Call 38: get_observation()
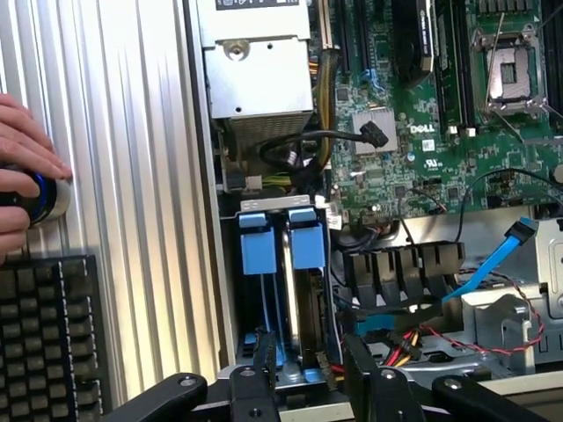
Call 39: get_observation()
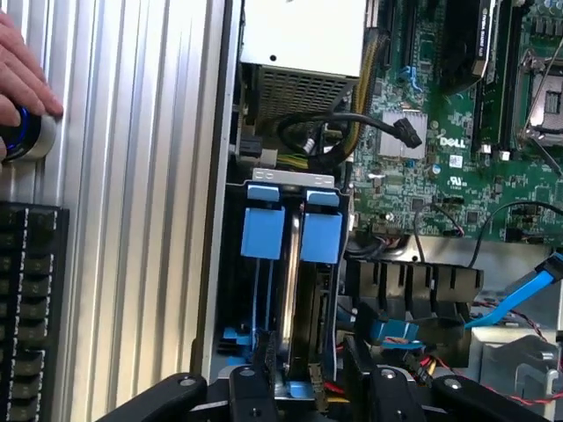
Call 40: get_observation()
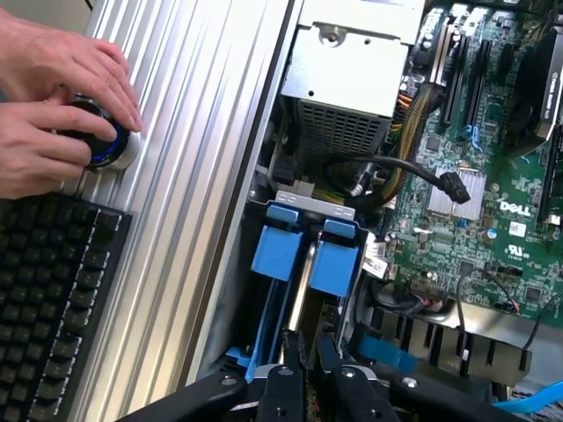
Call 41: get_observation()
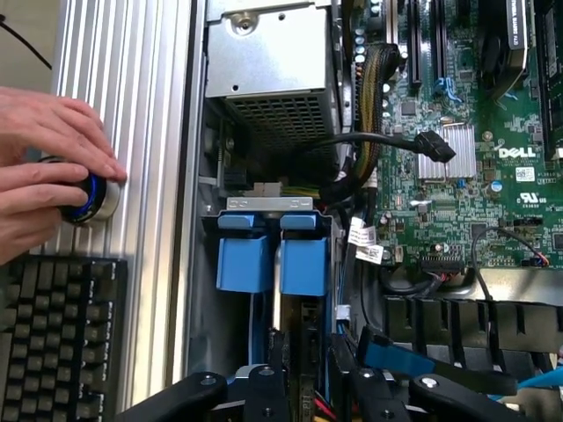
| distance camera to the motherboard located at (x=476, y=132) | 288 millimetres |
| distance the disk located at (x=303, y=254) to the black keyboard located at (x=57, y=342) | 295 millimetres |
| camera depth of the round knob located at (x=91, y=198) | 347 millimetres |
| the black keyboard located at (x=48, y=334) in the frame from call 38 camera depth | 331 millimetres |
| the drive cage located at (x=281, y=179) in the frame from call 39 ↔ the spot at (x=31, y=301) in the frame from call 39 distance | 259 millimetres |
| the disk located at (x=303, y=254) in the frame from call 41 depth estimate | 167 millimetres |
